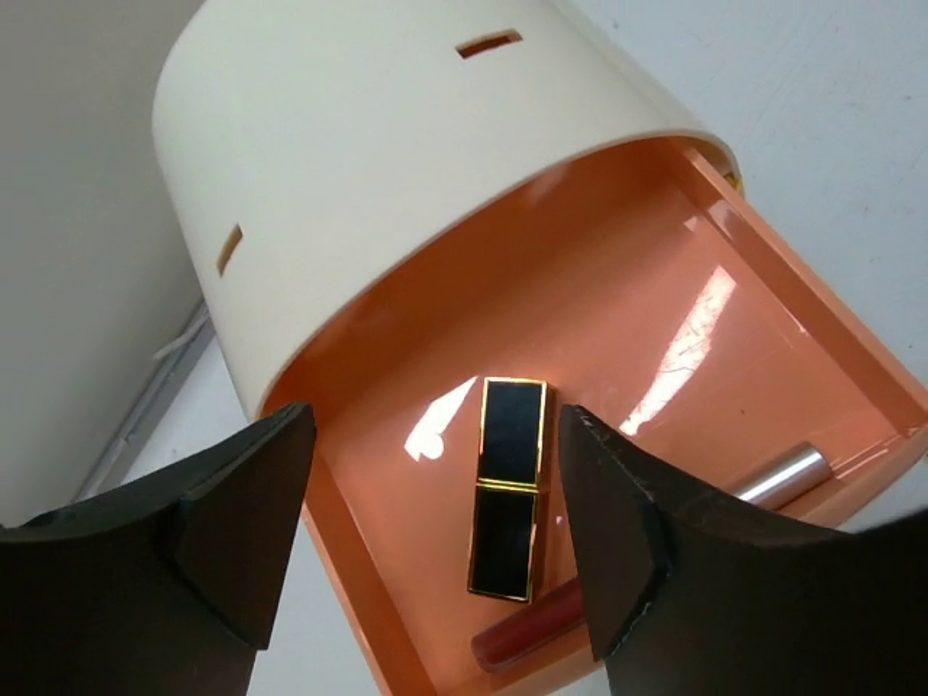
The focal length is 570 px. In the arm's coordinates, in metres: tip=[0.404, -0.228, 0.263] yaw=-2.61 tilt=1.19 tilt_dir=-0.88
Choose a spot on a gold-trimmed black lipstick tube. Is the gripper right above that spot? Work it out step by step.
Gold-trimmed black lipstick tube: at (511, 499)
Going straight down, the gripper lands at: (495, 441)
Offset right in the image: about 0.005 m
Offset up in the image: about -0.019 m
Image right, in the arm's axes = (cos(yaw), sin(yaw)) = (cos(-2.61), sin(-2.61)) = (-0.862, -0.507)
Image up, in the arm's axes = (-sin(yaw), cos(yaw)) = (0.507, -0.862)
Move = offset right * image right + offset up * image up = 0.005 * (-0.862, -0.507) + (-0.019) * (0.507, -0.862) = (-0.014, 0.014) m
Goal = tip + move = (0.404, -0.228) + (-0.014, 0.014) = (0.390, -0.214) m
Distance to move = sqrt((-0.014)^2 + 0.014^2) = 0.01980 m
Lined up (within 0.02 m)? 0.01980 < 0.02, so yes
